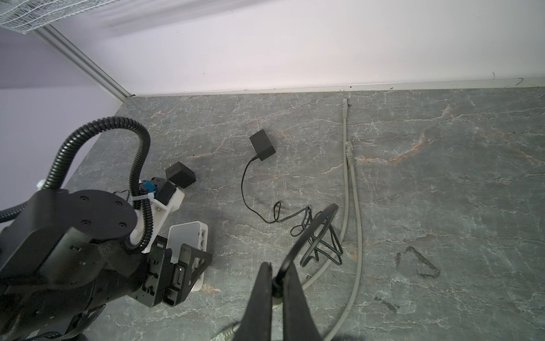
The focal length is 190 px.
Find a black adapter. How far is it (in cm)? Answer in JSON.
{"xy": [260, 140], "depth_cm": 39.0}
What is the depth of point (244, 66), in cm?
47.5
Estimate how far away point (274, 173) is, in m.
0.375
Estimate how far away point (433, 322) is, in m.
0.225
